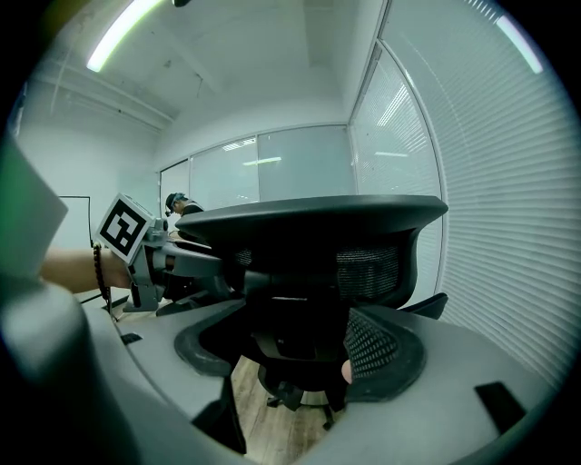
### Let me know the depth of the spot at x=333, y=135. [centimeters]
158 cm, roughly.

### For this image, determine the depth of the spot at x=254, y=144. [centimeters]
The depth is 172 cm.

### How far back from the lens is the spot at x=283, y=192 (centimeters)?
Somewhere near 172 cm.

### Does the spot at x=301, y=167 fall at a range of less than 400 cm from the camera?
Yes.

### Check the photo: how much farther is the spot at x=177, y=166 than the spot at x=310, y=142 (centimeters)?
That's about 34 cm.

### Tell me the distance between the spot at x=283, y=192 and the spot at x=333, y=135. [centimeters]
Approximately 104 cm.

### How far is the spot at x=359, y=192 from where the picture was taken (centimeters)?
Depth: 152 cm.

